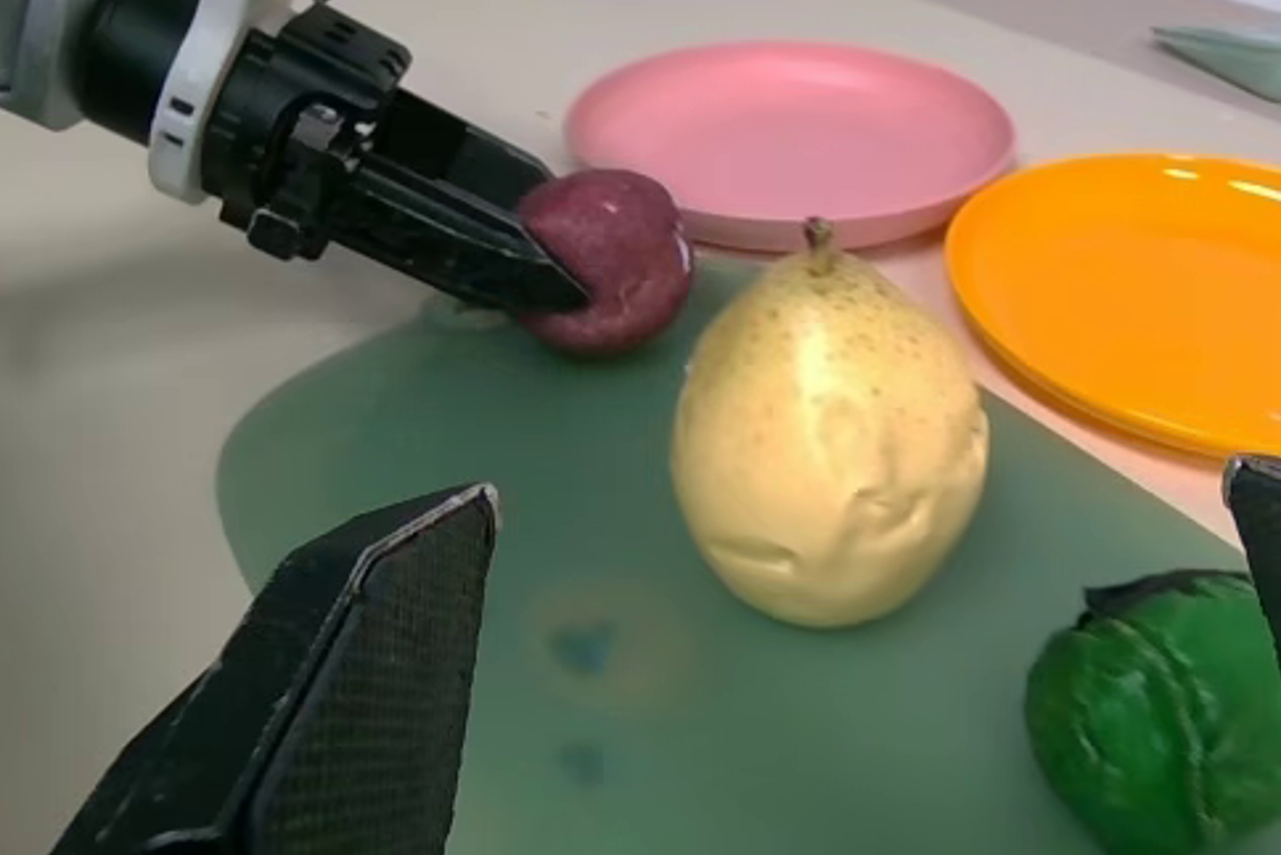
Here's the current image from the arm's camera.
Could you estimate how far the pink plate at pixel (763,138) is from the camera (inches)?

19.0 in

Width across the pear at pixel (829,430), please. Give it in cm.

7.2 cm

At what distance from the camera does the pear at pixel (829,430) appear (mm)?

211 mm

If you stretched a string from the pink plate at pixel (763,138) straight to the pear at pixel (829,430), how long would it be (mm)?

306 mm

